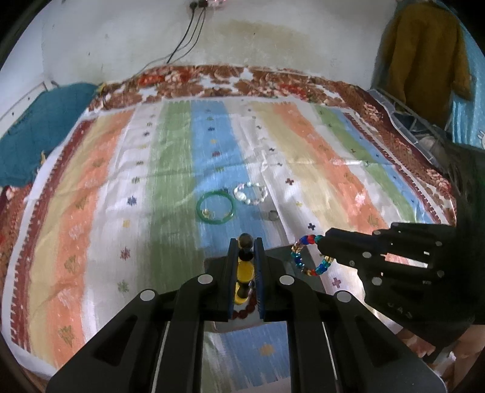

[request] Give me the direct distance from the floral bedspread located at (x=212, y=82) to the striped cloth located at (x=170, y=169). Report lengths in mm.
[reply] 572 millimeters.
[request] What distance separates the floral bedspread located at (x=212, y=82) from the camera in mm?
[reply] 712 millimeters.
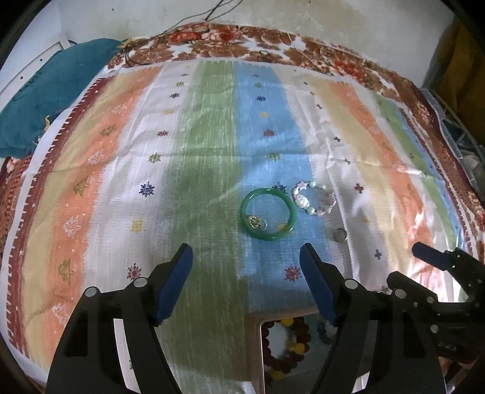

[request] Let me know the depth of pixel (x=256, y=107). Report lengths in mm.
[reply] 346 millimeters.
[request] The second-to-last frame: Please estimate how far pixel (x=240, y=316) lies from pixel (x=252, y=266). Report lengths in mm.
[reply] 161 millimeters.
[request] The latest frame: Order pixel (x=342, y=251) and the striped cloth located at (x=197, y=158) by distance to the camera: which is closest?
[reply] Pixel (x=342, y=251).
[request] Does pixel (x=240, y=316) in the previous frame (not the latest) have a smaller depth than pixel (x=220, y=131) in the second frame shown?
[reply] Yes.
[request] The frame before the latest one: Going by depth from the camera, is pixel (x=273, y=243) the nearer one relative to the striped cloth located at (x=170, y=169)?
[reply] Yes.
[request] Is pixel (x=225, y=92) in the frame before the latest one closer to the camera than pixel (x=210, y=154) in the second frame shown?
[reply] No.
